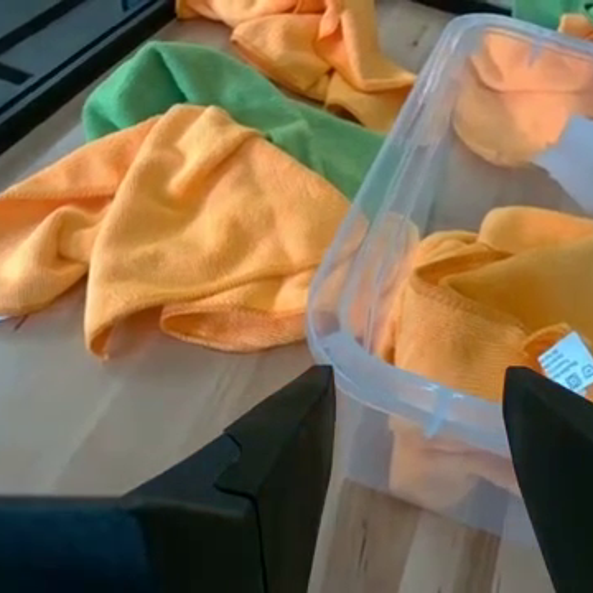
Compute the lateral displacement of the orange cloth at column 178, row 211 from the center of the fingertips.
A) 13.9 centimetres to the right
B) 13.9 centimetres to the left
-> B
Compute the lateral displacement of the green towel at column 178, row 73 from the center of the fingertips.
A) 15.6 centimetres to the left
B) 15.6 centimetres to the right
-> A
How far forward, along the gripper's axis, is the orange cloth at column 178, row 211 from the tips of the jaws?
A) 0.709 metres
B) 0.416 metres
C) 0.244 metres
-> C
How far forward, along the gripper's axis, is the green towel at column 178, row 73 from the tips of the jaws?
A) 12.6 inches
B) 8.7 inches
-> A
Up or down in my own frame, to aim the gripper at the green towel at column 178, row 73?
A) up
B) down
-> A
